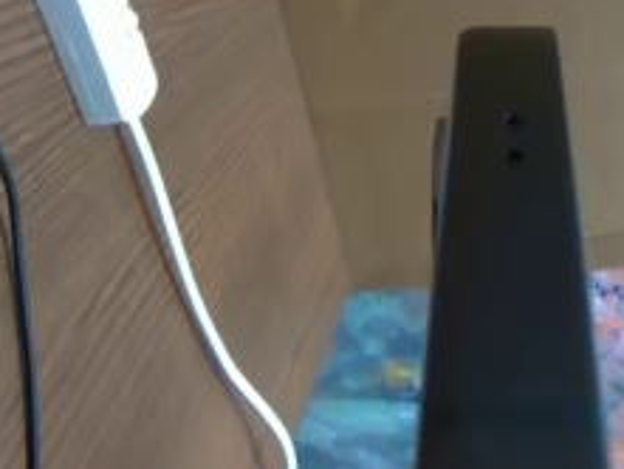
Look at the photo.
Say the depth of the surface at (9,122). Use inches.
20.0 inches.
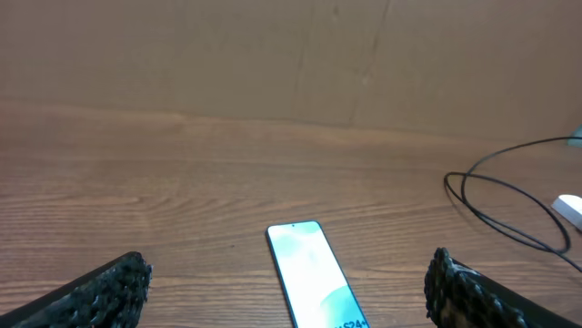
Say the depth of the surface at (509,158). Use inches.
28.0 inches.
